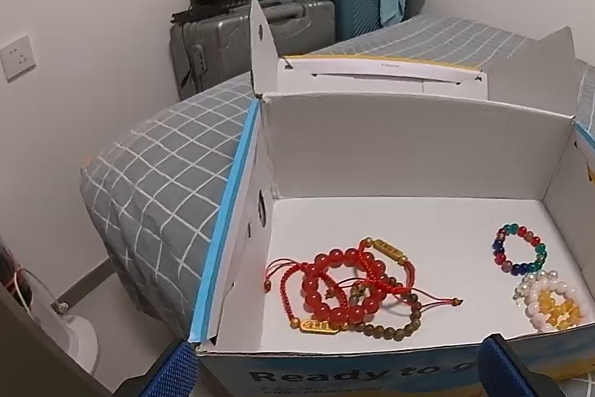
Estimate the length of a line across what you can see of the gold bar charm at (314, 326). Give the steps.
Actual size ≈ 3.0 cm
Opposite edges: (299, 325), (338, 328)
Size in the image = sqrt((338 - 299)^2 + (328 - 325)^2) = 39 px
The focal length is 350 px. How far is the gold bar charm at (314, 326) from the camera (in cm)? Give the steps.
Distance from the camera = focal length * actual size / size in the image = 350 * 3.0 / 39 = 26.9 cm
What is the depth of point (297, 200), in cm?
36.3
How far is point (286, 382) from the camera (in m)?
0.159
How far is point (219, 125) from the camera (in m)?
0.476
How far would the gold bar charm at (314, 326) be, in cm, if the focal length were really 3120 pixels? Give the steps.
Distance from the camera = focal length * actual size / size in the image = 3120 * 3.0 / 39 = 240.0 cm
